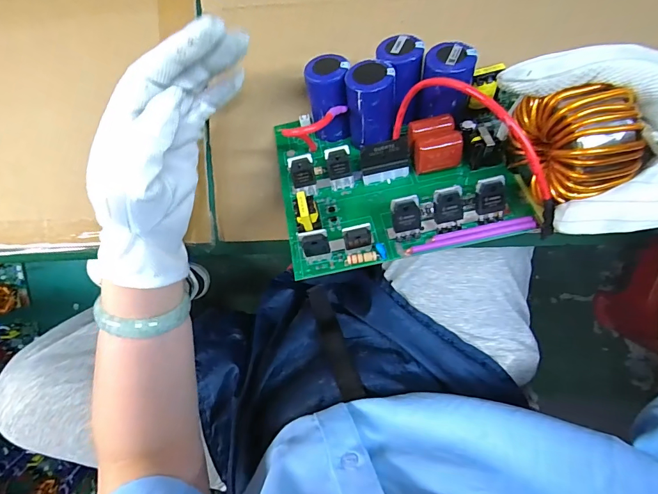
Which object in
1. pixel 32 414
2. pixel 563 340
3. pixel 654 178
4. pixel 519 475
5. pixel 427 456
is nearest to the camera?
pixel 654 178

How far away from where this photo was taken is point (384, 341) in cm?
45.4

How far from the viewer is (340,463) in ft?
0.950

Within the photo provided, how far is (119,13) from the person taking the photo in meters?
0.296

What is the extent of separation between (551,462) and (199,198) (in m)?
0.309

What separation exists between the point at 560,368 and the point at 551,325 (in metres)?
0.143

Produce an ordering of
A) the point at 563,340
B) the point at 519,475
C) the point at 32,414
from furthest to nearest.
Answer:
the point at 563,340
the point at 32,414
the point at 519,475

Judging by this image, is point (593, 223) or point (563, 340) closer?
point (593, 223)

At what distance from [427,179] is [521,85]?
77 millimetres

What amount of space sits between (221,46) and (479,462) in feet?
1.045

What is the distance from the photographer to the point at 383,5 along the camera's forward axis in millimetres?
292

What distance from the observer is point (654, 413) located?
0.298 m

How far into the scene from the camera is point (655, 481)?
0.213m

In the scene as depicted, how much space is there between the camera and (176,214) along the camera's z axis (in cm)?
26.1

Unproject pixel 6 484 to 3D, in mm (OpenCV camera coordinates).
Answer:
(-766, 562, 861)

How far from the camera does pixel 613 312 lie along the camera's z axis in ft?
3.414

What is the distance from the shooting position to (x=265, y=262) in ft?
3.502

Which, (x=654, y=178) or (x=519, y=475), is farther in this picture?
(x=519, y=475)

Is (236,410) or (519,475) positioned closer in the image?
(519,475)

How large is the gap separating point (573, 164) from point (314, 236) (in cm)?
13.0

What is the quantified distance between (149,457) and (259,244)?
189mm

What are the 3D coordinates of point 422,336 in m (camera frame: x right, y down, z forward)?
(0.104, 0.100, 0.439)

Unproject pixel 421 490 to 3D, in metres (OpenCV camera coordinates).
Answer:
(0.062, 0.166, 0.266)
